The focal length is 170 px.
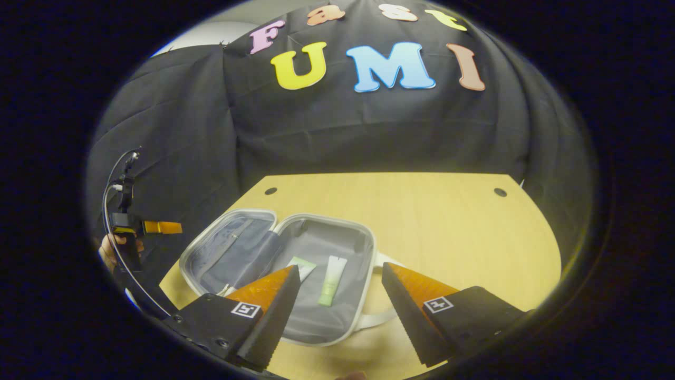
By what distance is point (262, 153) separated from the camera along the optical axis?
82.2 cm

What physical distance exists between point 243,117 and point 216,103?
0.593 ft

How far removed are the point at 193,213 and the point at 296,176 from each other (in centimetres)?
63.3

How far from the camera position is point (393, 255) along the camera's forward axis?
32.6 centimetres

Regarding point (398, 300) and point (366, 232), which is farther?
point (366, 232)

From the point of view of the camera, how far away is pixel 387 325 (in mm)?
203

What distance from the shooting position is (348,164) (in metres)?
0.762

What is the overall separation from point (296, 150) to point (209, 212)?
0.614 metres

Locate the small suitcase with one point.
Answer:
(327,327)

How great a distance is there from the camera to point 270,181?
0.748 m

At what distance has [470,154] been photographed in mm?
560

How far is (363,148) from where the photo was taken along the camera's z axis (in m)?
0.701

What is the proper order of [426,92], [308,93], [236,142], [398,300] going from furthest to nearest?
[236,142] > [308,93] > [426,92] > [398,300]

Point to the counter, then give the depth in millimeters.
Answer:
[448,238], 326 millimeters

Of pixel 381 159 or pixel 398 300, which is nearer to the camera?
pixel 398 300

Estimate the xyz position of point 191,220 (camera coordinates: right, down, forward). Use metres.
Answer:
(-0.791, 0.088, 0.707)

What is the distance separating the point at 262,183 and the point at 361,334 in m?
0.746

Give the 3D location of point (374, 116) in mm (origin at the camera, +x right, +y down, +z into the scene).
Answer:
(160, -410, 602)

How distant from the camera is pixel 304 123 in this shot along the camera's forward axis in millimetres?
691
